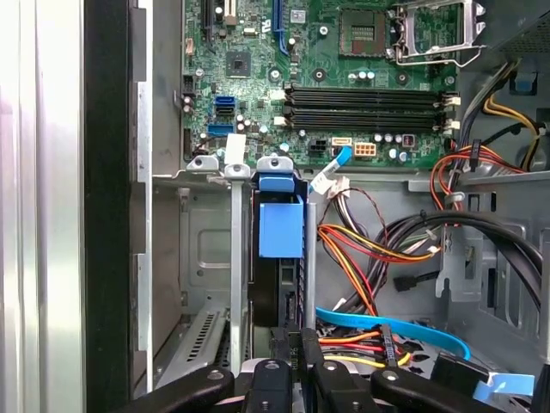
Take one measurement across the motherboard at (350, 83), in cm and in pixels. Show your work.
Actual span ≈ 24.5 cm
Edge pixels: (182, 83), (455, 83)
Apparent span = 455 − 182 = 273 px
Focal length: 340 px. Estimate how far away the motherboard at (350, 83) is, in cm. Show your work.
Depth = focal length × actual span ÷ apparent span = 340 × 24.5 ÷ 273 = 30.5 cm
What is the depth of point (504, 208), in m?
0.25
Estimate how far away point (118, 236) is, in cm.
14.7
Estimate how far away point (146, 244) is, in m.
0.15
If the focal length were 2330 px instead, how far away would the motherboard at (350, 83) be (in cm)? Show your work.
Depth = focal length × actual span ÷ apparent span = 2330 × 24.5 ÷ 273 = 209.1 cm
